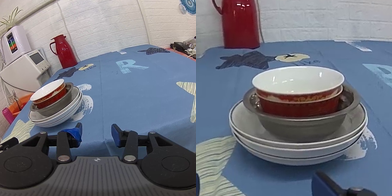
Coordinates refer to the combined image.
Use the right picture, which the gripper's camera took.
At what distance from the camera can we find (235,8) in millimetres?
852

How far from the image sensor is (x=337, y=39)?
1.050m

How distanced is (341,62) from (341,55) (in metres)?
0.087

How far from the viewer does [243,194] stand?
0.246 m

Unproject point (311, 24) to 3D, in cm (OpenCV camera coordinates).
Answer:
(7.7, -30.0, 101.7)

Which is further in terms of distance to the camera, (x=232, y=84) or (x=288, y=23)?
(x=288, y=23)

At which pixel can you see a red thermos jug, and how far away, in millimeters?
(239, 11), 857 millimeters

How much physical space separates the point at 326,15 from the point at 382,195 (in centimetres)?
88.4

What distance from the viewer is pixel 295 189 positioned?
10.09 inches

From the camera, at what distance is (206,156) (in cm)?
30.7

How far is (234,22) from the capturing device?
865 mm

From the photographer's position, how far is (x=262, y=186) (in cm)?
25.9

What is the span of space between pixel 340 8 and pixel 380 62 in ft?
1.297

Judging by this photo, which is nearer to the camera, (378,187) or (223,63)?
(378,187)

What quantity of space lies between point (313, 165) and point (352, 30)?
86.6 cm

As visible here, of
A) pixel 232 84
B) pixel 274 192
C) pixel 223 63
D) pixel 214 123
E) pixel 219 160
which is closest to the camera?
pixel 274 192

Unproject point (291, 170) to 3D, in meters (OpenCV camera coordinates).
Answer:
(-0.002, 0.084, 0.286)

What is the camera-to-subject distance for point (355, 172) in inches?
11.15

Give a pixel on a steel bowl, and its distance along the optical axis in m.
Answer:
[299, 125], 0.276 m
